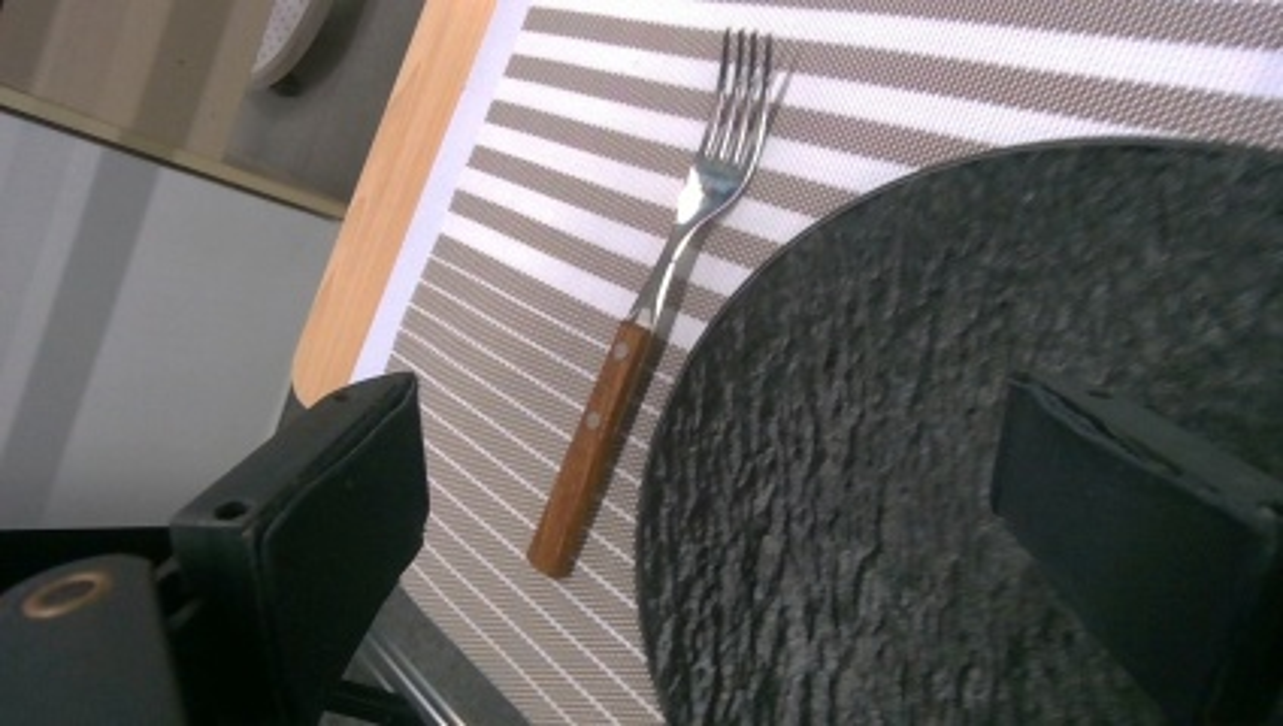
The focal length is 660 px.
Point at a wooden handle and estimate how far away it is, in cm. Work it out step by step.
Location: (585, 464)
Opposite edges: (544, 574), (642, 326)
Apparent size = √((642 − 544)² + (574 − 326)²) = 267 px
Physical size ≈ 9.7 cm
Distance = focal length × physical size ÷ apparent size = 660 × 9.7 ÷ 267 = 24.0 cm
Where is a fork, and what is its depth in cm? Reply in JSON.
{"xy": [733, 143], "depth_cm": 23.2}
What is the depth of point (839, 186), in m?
0.209
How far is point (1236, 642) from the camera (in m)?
0.061
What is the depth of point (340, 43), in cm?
163.7
